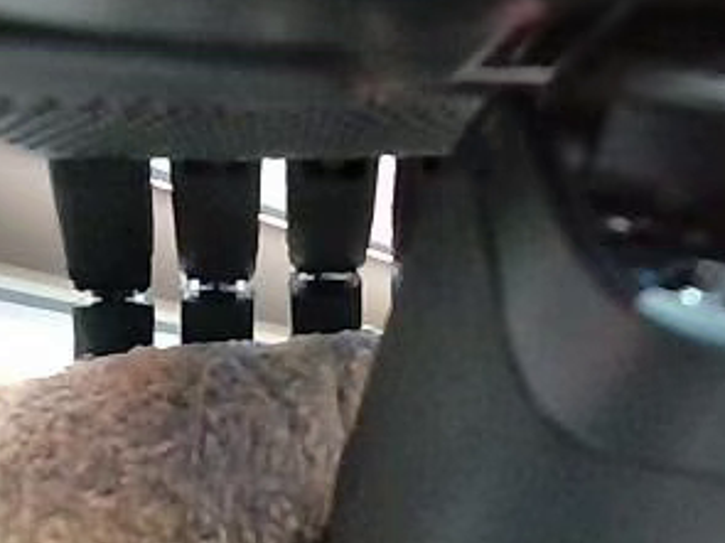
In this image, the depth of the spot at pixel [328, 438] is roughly 9.9 centimetres.
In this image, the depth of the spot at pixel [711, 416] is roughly 6.3 centimetres.
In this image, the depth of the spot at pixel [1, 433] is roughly 9.0 centimetres.
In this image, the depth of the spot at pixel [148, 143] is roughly 8.4 centimetres.
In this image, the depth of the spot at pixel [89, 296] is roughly 13.3 centimetres.
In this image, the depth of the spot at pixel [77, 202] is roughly 11.4 centimetres.
